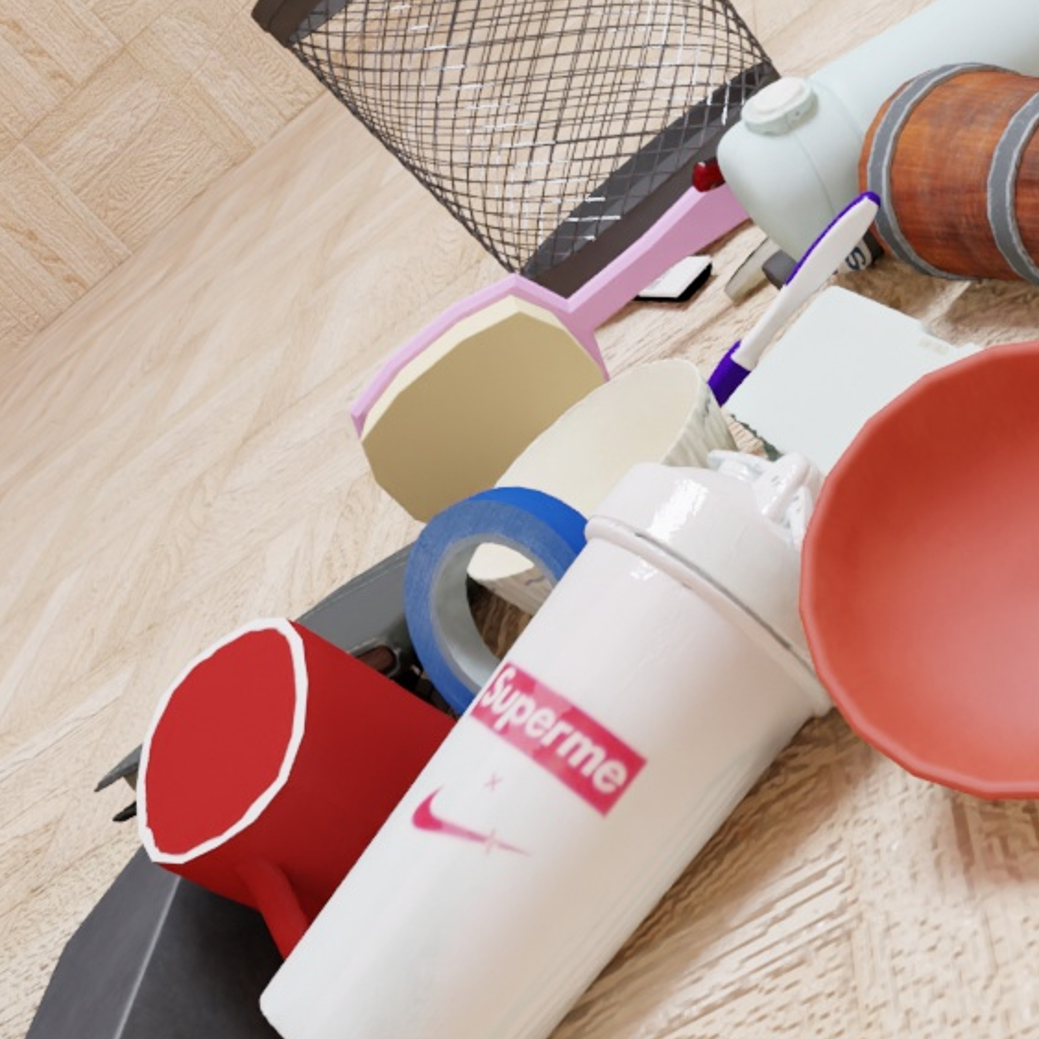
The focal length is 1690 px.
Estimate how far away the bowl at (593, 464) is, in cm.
64.6
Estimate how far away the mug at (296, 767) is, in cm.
57.1
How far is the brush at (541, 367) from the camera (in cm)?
81.3
